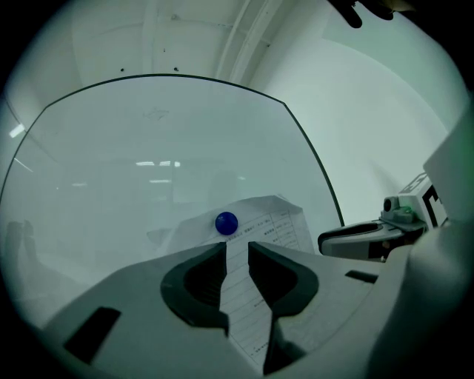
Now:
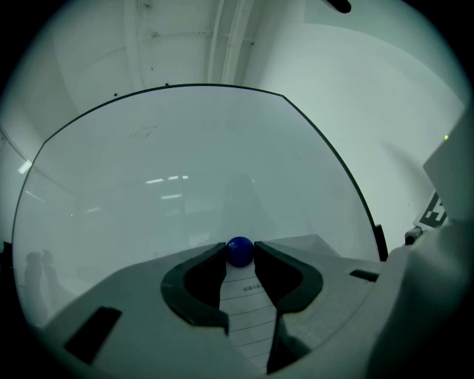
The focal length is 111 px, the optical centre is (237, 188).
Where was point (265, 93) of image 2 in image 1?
[268, 98]
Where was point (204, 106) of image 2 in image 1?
[212, 101]
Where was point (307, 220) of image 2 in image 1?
[281, 208]
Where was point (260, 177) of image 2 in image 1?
[249, 168]
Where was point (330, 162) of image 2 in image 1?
[312, 168]
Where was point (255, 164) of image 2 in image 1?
[247, 158]
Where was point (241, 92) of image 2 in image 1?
[247, 94]
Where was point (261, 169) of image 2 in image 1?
[251, 162]
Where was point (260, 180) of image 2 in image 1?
[249, 171]
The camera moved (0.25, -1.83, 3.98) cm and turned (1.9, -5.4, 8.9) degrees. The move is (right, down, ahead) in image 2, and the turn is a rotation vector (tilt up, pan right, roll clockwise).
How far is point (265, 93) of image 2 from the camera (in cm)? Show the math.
Match in image 1: (268, 98)
Lens distortion: too large to triangulate
Depth ≈ 35.3 cm
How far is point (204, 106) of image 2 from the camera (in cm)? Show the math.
Match in image 1: (212, 101)
Lens distortion: too large to triangulate
Depth ≈ 22.2 cm
